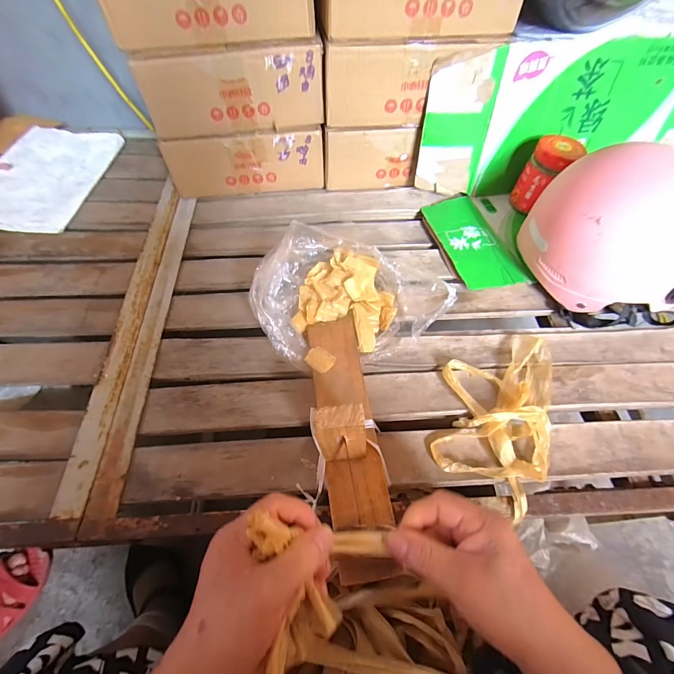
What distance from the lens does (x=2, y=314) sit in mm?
504

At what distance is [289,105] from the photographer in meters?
0.540

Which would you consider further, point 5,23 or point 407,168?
point 5,23

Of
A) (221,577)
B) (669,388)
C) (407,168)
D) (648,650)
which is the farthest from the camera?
(407,168)

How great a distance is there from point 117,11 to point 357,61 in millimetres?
308

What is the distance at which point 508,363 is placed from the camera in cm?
45.2

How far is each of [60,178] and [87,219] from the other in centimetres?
13.2

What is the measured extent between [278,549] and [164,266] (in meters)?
0.477

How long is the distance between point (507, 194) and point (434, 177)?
139 mm

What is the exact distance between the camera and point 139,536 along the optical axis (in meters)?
0.354

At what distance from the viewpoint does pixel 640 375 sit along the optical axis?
0.443m

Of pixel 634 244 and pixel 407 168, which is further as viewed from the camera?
pixel 407 168

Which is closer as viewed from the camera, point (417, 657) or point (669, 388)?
point (417, 657)

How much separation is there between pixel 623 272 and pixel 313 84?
0.496 meters

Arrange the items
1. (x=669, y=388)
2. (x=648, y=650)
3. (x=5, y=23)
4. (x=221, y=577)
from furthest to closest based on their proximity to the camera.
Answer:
(x=5, y=23), (x=669, y=388), (x=648, y=650), (x=221, y=577)

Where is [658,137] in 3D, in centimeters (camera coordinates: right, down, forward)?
(58.0, -36.1, 63.7)

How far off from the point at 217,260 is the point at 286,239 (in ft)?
0.645

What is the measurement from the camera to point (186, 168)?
606 mm

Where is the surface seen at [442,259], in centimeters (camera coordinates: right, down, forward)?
(16.5, -12.1, 55.0)

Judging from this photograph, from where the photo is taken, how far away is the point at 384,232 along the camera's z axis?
59.5 centimetres

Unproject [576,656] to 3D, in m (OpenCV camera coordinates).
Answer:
(0.144, 0.193, 0.213)

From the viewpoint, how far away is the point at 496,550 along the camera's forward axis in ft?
0.776

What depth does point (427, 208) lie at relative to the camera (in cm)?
61.4
